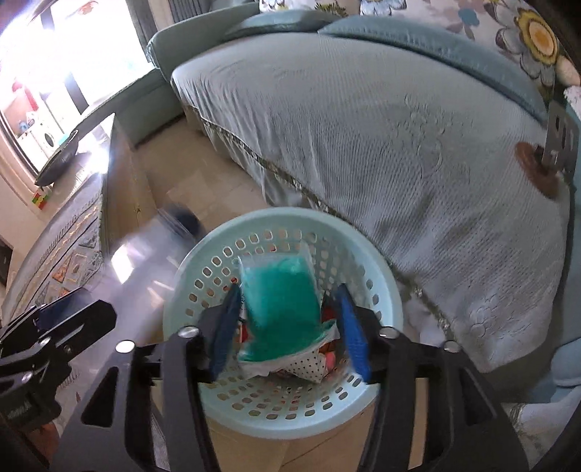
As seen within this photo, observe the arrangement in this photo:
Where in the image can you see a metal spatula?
(545, 159)

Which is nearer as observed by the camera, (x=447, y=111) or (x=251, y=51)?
(x=447, y=111)

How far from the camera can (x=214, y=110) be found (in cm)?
60.1

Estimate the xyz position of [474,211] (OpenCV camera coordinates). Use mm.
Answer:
(193, -25, 176)

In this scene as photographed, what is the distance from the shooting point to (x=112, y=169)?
14.87 inches

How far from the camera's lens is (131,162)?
2.034ft

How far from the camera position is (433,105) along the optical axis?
0.731 feet

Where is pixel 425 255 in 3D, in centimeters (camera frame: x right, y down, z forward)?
(18.3, 2.6, 26.4)

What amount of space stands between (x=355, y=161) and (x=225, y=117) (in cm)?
45.6

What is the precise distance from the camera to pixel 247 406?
0.196 m

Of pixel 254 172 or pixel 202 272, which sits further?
pixel 254 172

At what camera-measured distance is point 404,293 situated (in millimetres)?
365

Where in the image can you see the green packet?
(281,309)

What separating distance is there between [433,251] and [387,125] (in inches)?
6.62

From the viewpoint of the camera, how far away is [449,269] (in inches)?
9.20

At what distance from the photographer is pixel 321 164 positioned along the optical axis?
14.00 inches

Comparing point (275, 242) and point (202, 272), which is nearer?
point (202, 272)

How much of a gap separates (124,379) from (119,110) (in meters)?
1.467

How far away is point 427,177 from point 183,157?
1051mm
